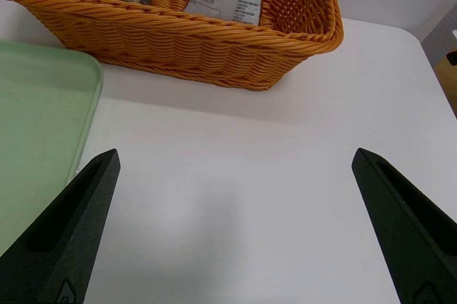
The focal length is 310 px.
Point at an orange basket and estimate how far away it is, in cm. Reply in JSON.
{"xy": [186, 42], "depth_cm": 26.9}
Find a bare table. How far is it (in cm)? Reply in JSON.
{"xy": [234, 189], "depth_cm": 26.8}
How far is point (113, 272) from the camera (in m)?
0.215
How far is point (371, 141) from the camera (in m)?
0.327
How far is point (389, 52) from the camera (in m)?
0.419
